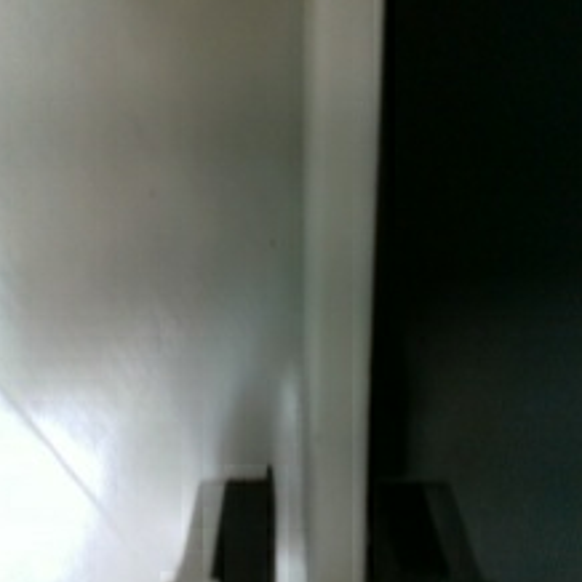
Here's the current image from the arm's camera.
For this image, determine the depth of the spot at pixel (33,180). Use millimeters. 91 millimeters
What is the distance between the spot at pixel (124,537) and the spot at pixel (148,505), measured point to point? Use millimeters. 9 millimeters
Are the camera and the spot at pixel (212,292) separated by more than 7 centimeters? Yes
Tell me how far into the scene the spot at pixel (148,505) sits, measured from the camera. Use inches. 4.3 inches
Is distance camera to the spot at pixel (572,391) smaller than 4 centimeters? No
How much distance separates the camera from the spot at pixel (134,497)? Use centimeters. 10.8 centimeters
